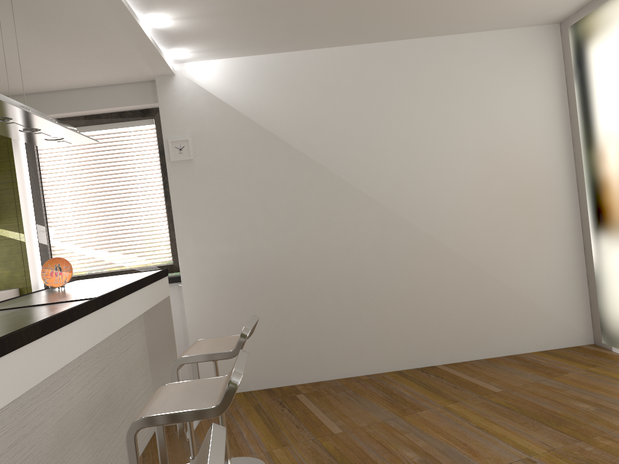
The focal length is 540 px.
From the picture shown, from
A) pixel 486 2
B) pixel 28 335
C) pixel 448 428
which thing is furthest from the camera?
pixel 486 2

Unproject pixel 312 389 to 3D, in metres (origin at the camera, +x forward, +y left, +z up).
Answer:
(4.31, -0.03, -1.27)

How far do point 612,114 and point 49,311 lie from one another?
393cm

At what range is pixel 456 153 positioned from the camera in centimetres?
452

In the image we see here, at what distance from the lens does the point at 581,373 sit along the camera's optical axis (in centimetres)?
392

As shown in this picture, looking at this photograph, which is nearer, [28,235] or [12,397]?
[12,397]

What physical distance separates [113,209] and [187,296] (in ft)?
3.43

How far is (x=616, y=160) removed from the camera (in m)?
3.98

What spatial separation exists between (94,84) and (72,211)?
3.63 feet

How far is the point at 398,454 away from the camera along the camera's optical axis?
3.00 m

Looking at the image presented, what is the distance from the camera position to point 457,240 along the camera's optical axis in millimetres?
4529

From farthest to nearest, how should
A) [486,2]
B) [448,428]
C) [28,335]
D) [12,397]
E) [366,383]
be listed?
[366,383]
[486,2]
[448,428]
[28,335]
[12,397]

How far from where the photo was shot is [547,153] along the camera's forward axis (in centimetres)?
456

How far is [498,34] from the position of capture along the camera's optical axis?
4514 mm

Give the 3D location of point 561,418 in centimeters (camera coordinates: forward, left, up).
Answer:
(320, -150, -112)

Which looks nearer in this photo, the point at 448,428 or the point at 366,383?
the point at 448,428

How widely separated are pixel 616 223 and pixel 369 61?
231cm

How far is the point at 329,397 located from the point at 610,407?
1873 mm

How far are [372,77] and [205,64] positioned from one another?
1.38m

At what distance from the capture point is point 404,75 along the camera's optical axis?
448 cm

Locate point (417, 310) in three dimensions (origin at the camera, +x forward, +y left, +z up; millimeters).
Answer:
(4526, -911, -661)

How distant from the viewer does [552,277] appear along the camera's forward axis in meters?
4.58

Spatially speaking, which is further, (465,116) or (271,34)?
(465,116)
